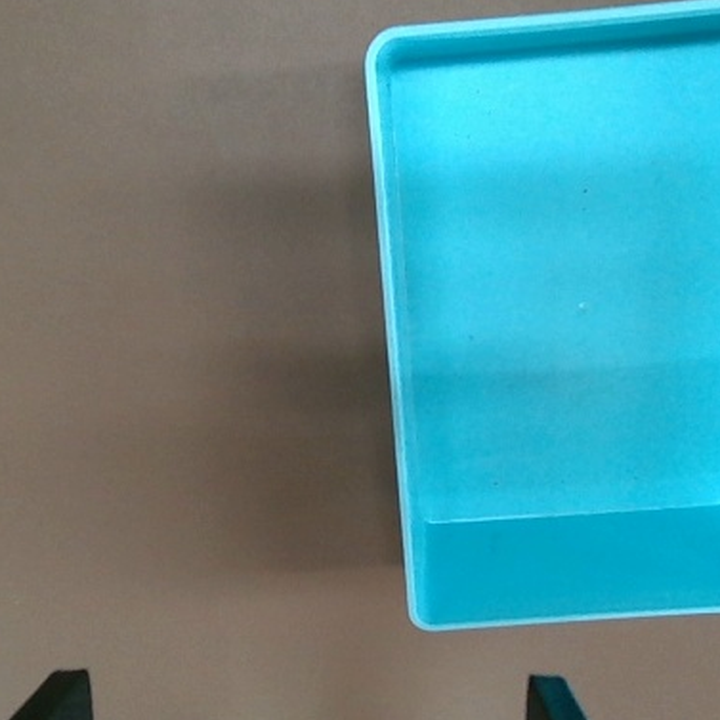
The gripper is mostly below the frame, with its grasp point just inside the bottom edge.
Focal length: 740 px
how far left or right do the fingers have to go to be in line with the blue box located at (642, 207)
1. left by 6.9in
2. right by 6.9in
2.
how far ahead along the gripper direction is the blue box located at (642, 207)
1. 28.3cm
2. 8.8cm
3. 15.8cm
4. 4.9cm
1.
